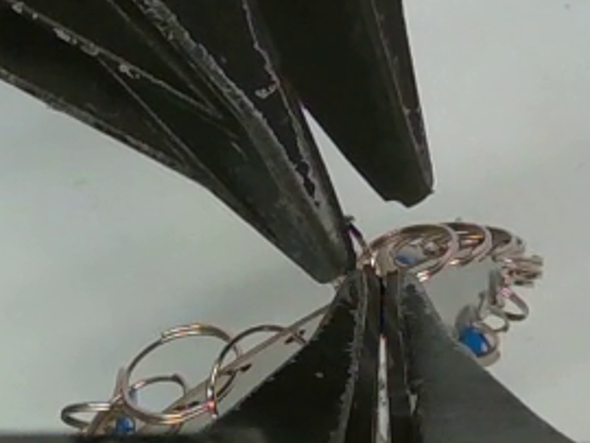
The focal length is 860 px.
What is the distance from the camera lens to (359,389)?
9.4 centimetres

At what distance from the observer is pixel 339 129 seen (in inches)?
6.46

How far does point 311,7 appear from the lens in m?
0.147

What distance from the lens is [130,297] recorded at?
1.298 feet

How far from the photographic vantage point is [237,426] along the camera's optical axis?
8.3 centimetres

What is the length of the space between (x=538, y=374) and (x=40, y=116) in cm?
27.4

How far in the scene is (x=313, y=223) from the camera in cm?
14.3

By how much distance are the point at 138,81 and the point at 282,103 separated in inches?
1.08

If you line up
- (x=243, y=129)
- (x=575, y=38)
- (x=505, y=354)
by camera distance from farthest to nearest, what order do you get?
(x=575, y=38)
(x=505, y=354)
(x=243, y=129)

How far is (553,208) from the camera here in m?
0.457

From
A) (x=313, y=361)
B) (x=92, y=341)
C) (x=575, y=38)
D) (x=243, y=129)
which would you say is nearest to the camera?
(x=313, y=361)

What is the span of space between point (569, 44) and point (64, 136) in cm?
30.6

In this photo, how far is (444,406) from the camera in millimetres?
86

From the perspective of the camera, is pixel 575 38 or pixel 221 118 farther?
pixel 575 38

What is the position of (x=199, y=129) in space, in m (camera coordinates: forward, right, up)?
(0.142, -0.015, 0.015)

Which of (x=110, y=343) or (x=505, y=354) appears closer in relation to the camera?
(x=110, y=343)

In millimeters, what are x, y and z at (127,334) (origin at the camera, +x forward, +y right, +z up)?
(388, -72, -50)

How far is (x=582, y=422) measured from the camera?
39.9 cm

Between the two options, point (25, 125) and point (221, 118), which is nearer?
point (221, 118)

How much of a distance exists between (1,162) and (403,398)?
0.364 m

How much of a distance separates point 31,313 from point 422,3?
0.949 ft

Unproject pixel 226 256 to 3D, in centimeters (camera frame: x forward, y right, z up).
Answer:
(41.3, -3.1, -1.6)

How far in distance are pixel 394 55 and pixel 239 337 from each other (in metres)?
0.254
